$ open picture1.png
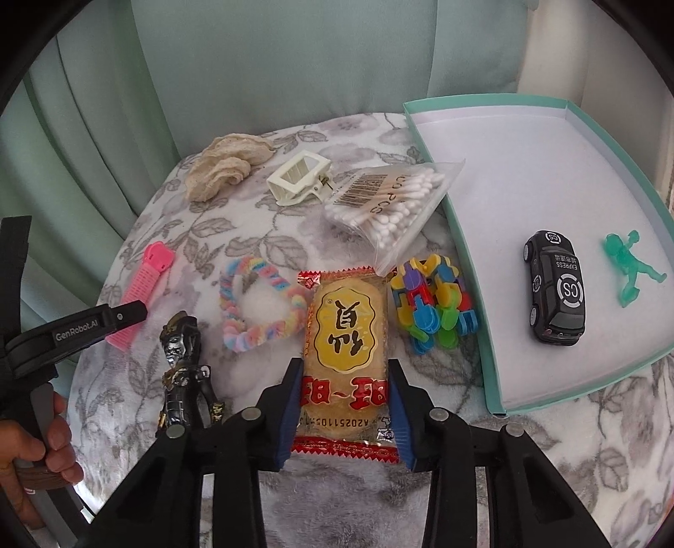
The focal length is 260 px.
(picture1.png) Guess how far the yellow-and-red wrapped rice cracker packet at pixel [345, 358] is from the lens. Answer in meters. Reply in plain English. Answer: The yellow-and-red wrapped rice cracker packet at pixel [345, 358] appears at a camera distance of 0.112 m.
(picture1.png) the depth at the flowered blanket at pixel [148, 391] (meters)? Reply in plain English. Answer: Seen from the camera, the flowered blanket at pixel [148, 391] lies at a depth of 0.148 m.
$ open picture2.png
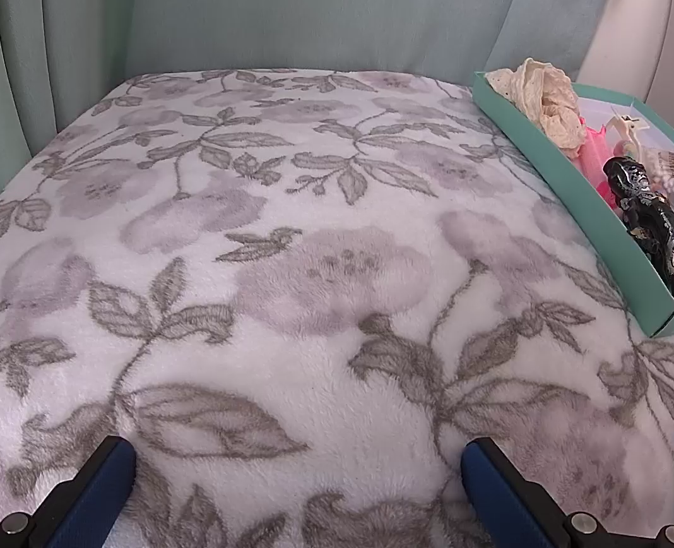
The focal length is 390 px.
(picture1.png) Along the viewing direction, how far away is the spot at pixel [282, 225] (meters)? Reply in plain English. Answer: In camera coordinates, the spot at pixel [282, 225] has a depth of 0.203 m.
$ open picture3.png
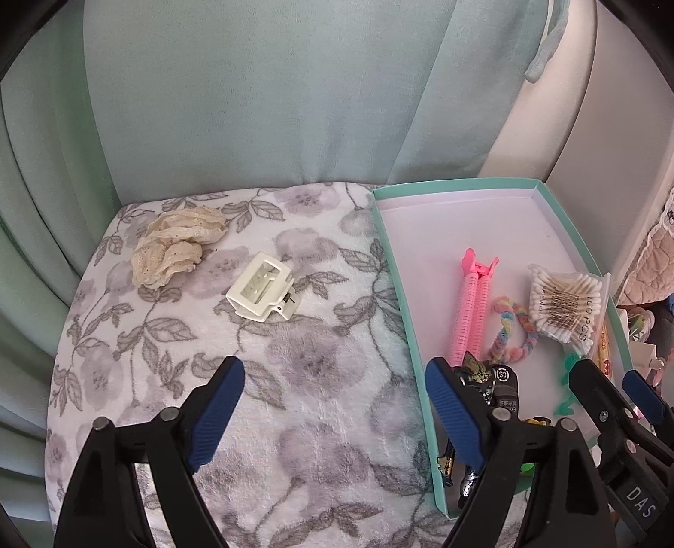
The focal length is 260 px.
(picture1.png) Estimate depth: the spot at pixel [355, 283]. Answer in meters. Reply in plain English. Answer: The depth of the spot at pixel [355, 283] is 0.132 m.
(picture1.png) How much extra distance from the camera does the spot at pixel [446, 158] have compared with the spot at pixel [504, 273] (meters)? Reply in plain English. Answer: The offset in depth of the spot at pixel [446, 158] relative to the spot at pixel [504, 273] is 0.061 m.
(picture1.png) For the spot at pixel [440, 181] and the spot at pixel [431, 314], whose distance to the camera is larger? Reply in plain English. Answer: For the spot at pixel [440, 181] versus the spot at pixel [431, 314], the deeper object is the spot at pixel [440, 181].
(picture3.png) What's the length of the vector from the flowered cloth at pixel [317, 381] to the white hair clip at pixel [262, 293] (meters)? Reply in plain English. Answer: A string stretched from the flowered cloth at pixel [317, 381] to the white hair clip at pixel [262, 293] would measure 0.081 m.
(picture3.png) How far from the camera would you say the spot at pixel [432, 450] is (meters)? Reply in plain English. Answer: The spot at pixel [432, 450] is at a depth of 0.136 m.
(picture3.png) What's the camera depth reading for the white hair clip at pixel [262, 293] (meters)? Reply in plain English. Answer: From where the picture was taken, the white hair clip at pixel [262, 293] is about 0.202 m away.
